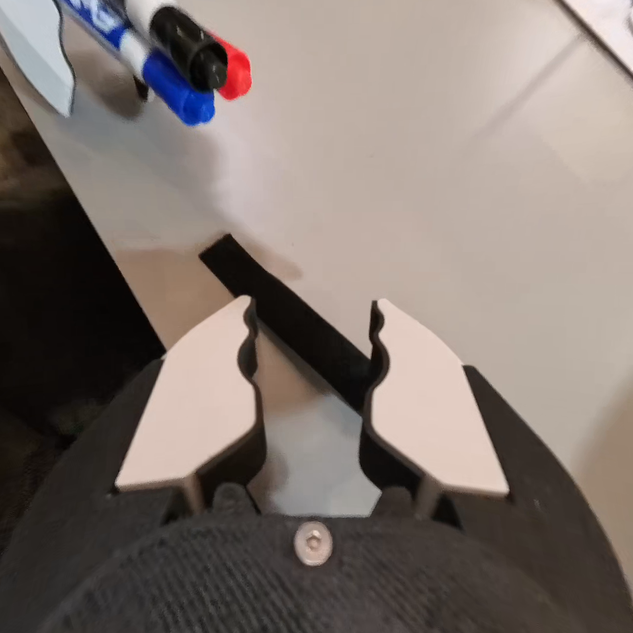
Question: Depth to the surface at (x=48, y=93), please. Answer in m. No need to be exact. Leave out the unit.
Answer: 0.15

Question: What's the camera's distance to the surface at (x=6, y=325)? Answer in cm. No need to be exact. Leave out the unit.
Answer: 21

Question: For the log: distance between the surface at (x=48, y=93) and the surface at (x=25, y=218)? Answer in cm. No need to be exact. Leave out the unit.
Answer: 13

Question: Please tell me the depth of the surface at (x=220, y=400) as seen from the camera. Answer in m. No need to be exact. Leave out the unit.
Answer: 0.08

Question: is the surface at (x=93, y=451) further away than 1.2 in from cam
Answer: yes

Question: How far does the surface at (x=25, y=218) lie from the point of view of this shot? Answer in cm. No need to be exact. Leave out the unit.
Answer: 23

